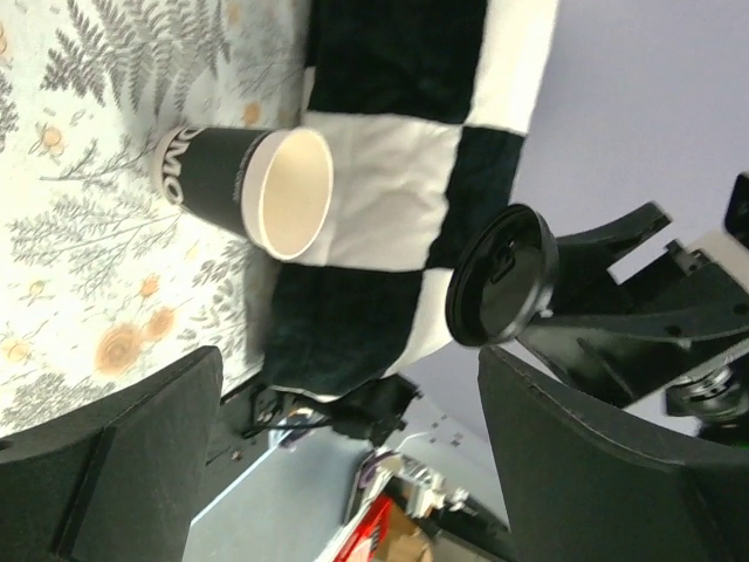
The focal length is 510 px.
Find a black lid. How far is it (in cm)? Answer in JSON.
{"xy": [500, 292], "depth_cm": 28.9}
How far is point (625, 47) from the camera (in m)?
0.642
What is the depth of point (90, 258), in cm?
34.2
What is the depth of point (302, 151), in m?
0.361
